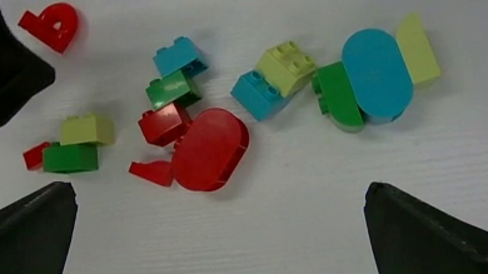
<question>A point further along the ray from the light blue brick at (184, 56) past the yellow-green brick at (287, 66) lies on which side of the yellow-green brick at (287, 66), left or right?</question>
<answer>Right</answer>
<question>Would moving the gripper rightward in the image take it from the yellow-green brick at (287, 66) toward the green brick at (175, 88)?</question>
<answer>No</answer>
